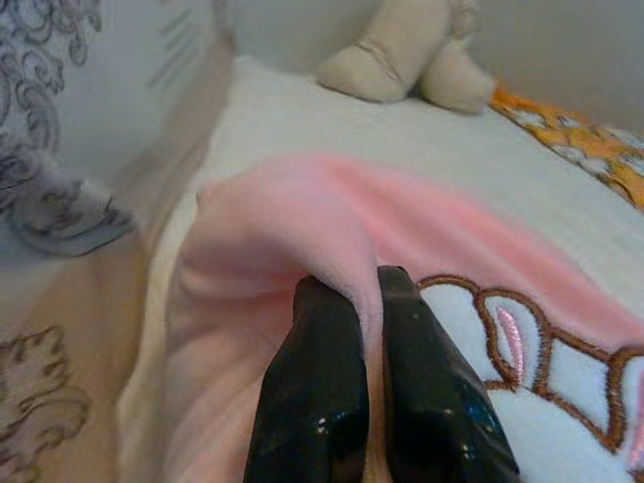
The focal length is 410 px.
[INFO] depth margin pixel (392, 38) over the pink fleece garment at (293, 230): 92.4 centimetres
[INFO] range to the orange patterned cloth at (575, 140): 109.4 centimetres
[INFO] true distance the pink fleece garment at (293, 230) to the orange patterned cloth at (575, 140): 124.0 centimetres
